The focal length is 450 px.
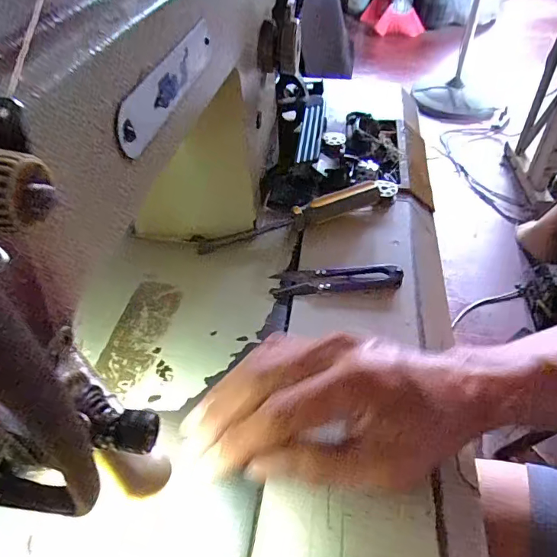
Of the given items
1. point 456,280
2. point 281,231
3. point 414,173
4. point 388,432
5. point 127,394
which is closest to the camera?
point 388,432

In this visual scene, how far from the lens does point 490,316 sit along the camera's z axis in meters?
1.36

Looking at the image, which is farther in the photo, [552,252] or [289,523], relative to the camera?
[552,252]

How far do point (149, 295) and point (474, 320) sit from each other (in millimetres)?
1225

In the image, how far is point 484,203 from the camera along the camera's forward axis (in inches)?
69.84

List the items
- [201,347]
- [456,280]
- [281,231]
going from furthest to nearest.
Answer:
[456,280]
[281,231]
[201,347]

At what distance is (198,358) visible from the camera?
12.03 inches

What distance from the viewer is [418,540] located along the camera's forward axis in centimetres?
22.7

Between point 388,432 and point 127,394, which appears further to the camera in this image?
point 127,394

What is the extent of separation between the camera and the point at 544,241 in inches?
59.22

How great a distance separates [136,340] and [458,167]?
1.95 meters

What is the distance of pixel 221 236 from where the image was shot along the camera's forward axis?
0.39 metres

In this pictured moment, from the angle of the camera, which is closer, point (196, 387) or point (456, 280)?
point (196, 387)

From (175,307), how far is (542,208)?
176.1 cm

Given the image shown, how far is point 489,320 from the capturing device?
4.438ft

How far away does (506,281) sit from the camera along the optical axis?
1464 millimetres

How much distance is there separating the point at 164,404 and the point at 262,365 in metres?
0.09

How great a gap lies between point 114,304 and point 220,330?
86 millimetres

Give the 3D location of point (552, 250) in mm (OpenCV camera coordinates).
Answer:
(917, -93, 1499)

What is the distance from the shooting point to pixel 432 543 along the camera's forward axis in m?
0.23

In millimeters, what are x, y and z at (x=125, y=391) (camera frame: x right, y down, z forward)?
(-96, 71, 287)

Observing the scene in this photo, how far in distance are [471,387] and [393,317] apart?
0.352 ft

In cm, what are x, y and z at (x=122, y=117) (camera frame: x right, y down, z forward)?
(-5.1, -5.2, 14.6)
